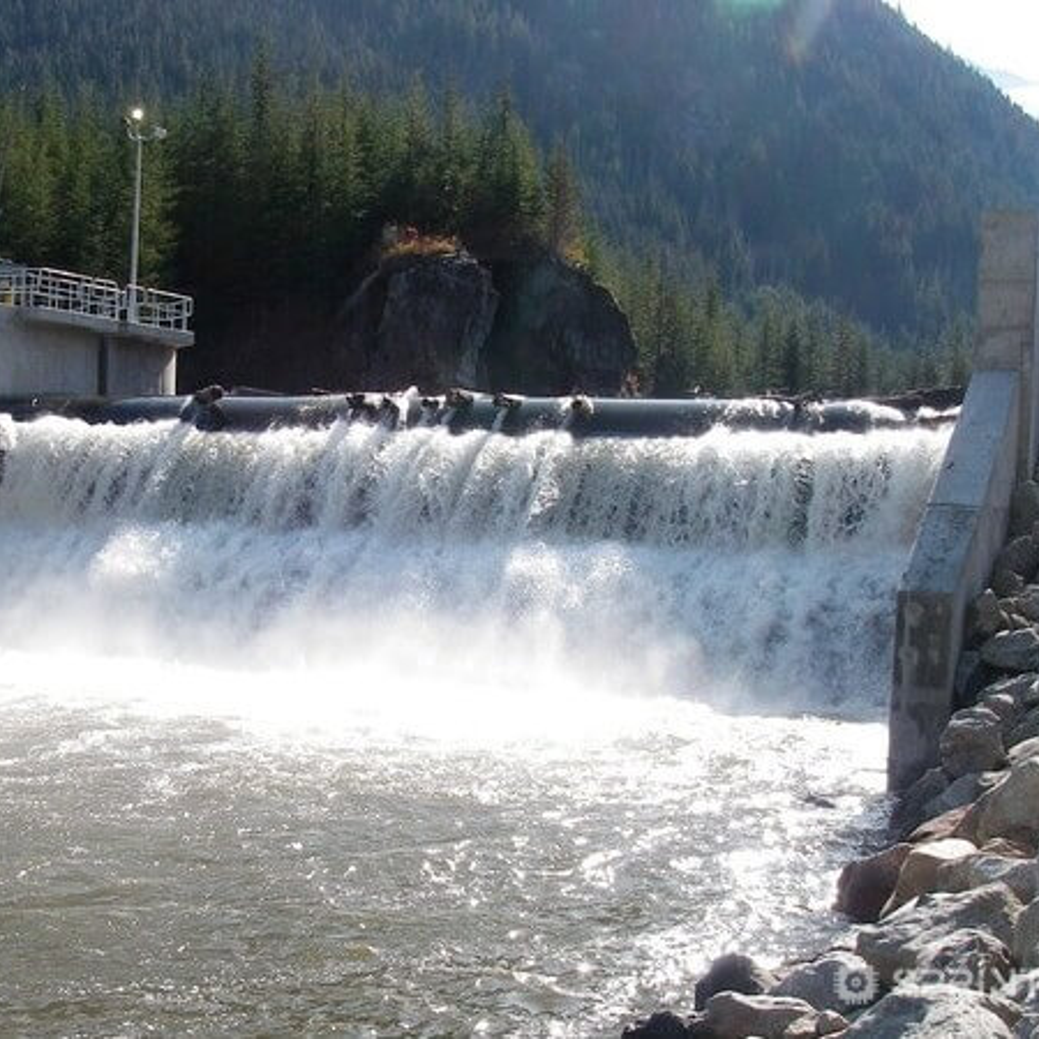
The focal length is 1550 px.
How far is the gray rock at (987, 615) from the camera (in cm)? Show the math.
Edges: (985, 589), (985, 640)
Actual span ~ 37.3 cm
Span in pixels = 640 - 589 = 51 px
Depth = focal length * actual span / span in pixels = 1550 * 37.3 / 51 = 1133.6 cm
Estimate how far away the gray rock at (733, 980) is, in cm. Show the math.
Edges: (693, 999), (772, 979)
Actual span ~ 32.6 cm
Span in pixels = sqrt((772 - 693)**2 + (999 - 979)**2) = 81 px
Depth = focal length * actual span / span in pixels = 1550 * 32.6 / 81 = 623.8 cm
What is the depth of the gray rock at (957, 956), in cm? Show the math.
Edges: (915, 957), (1012, 972)
Actual span ~ 36.4 cm
Span in pixels = sqrt((1012 - 915)**2 + (972 - 957)**2) = 98 px
Depth = focal length * actual span / span in pixels = 1550 * 36.4 / 98 = 575.7 cm
